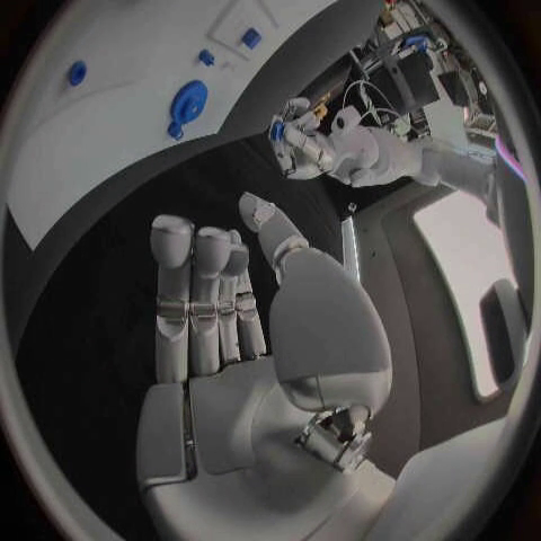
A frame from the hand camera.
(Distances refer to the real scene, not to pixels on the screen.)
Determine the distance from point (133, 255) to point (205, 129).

My estimate is 45.8 centimeters.

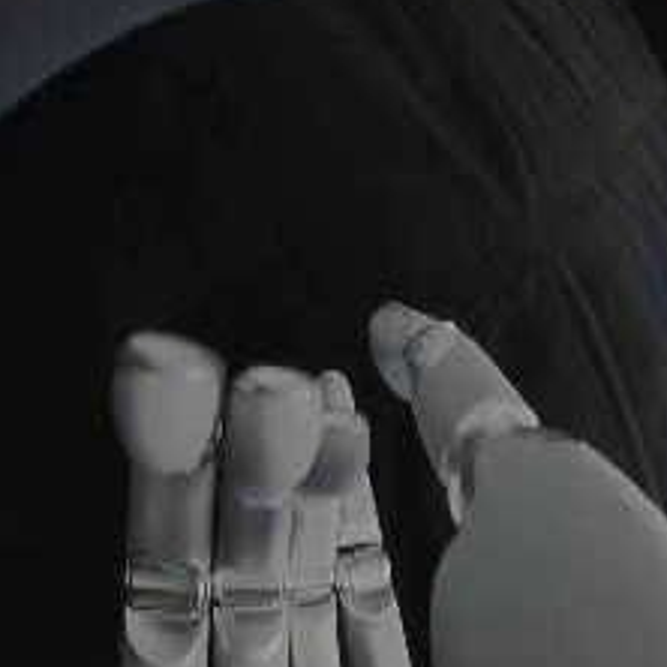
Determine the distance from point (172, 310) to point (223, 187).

My estimate is 17.3 centimeters.

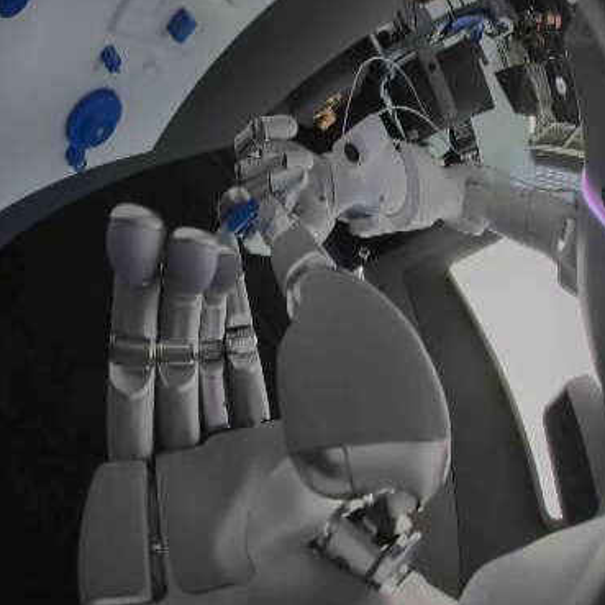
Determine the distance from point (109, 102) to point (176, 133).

My estimate is 21.9 centimeters.

